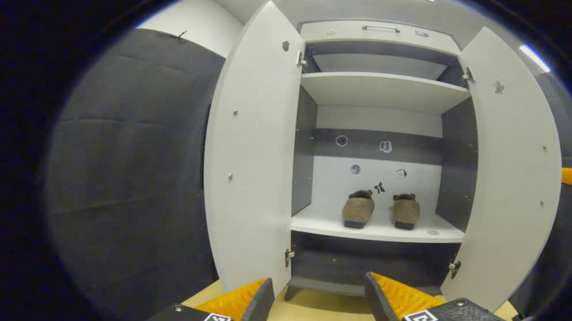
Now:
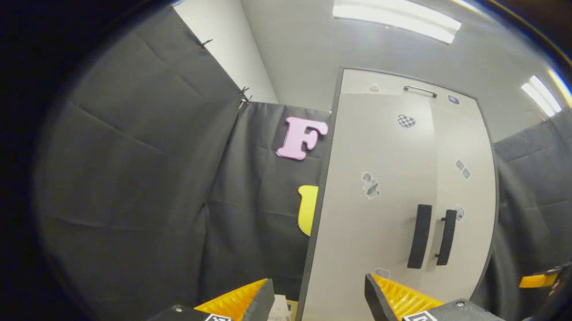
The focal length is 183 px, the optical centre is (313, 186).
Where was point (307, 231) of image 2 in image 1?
hidden
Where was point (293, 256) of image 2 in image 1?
hidden
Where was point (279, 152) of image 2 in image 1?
hidden
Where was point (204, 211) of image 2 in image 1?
hidden
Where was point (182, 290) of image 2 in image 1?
[197, 248]
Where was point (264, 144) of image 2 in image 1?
hidden
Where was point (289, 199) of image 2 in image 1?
hidden
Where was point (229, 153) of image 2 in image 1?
hidden
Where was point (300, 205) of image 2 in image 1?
hidden
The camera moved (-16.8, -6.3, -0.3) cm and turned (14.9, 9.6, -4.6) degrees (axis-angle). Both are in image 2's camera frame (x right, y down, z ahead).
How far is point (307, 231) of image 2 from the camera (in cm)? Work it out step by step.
In image 1: hidden, so can't triangulate
Depth by eye ≈ 96.1 cm
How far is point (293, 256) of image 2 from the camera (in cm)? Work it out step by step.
In image 1: hidden, so can't triangulate
Depth by eye ≈ 91.9 cm
